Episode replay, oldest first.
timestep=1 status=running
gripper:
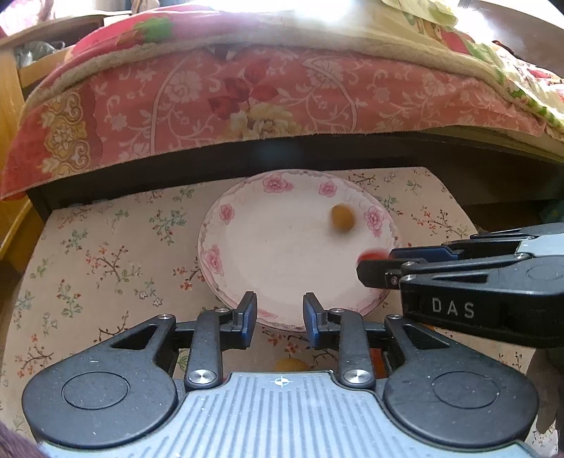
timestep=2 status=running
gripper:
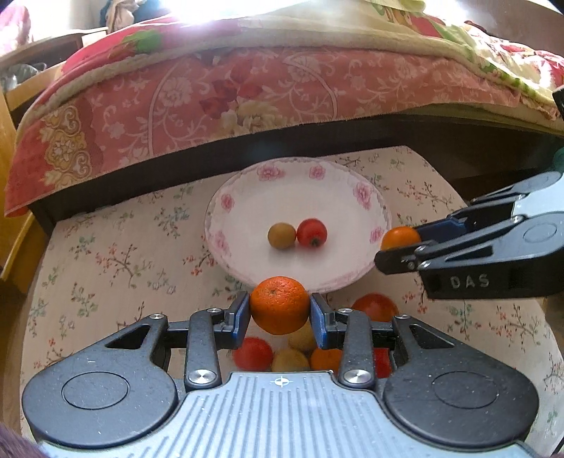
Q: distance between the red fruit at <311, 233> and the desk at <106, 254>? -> approximately 235 millimetres
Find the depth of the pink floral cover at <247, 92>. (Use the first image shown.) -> approximately 264 millimetres
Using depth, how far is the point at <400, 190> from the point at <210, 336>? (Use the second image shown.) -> approximately 306 millimetres
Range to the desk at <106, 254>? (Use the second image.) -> approximately 261 millimetres
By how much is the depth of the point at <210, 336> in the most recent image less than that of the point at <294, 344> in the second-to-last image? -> 113 millimetres
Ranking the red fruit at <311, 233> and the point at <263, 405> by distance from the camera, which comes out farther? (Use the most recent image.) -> the red fruit at <311, 233>
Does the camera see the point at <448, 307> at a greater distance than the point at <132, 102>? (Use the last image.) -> no
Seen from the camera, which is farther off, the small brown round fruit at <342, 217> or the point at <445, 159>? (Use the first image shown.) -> the point at <445, 159>
